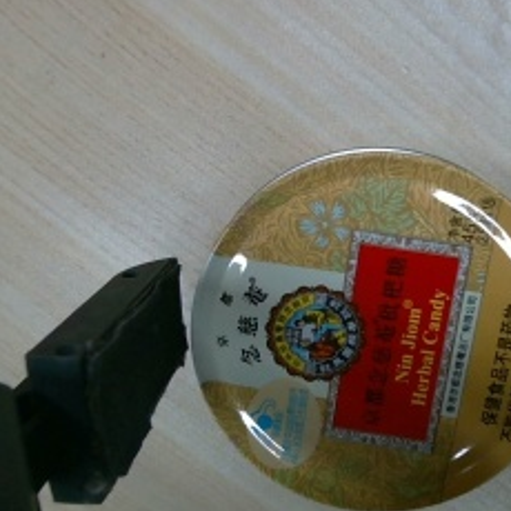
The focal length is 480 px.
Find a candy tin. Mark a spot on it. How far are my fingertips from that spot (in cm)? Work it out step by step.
Where the fingertips would meet: at (361, 280), depth ≈ 11.2 cm
Candy tin: at (381, 325), depth ≈ 8.8 cm
Ahead = object depth - fingertip depth = 8.8 - 11.2 = -2.4 cm
Right of the fingertips ≈ 0.2 cm
Down from the fingertips ≈ 0.7 cm
Straight-line distance = √(ahead² + right² + down²) = √((-2.4)² + 0.2² + 0.7²) = 2.5 cm
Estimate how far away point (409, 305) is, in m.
0.087
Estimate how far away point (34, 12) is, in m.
0.105
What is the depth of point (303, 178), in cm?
8.5
